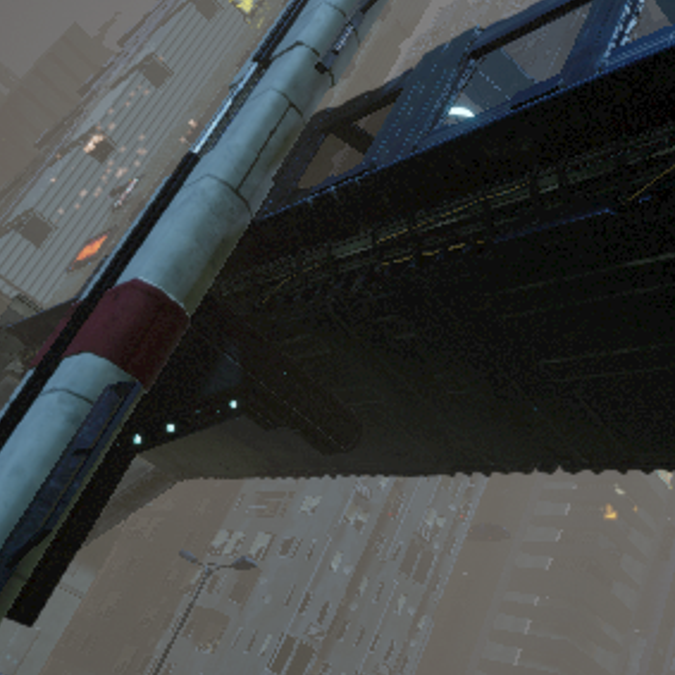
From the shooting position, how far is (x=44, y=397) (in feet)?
31.7

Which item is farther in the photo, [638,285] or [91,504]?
[91,504]

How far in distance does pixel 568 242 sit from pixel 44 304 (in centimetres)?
3904

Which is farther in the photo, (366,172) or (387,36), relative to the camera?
(387,36)

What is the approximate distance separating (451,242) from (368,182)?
4.43ft

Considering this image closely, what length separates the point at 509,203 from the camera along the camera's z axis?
26.4 ft

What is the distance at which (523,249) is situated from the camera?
7.86 metres

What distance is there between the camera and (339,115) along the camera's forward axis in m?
13.3

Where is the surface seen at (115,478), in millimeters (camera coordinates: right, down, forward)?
(-2781, 1896, 10383)

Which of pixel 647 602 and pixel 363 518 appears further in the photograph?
pixel 647 602

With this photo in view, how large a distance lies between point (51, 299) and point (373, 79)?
28.9 metres

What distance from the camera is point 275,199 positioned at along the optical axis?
42.1 feet

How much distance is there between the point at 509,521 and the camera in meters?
69.4

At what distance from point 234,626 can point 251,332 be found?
123 feet

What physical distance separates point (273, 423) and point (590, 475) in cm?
6284

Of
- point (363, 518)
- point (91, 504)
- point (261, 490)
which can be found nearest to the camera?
point (91, 504)

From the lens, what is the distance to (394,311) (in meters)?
9.86

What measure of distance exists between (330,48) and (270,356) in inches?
173

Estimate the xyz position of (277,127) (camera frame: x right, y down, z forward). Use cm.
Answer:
(-68, -274, 1162)

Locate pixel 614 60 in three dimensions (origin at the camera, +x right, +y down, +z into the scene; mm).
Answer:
(2827, -2717, 7980)

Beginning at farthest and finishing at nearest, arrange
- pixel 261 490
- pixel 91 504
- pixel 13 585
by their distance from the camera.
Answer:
pixel 261 490 → pixel 91 504 → pixel 13 585

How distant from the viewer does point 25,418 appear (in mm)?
9664

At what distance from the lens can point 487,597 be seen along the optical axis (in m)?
66.1
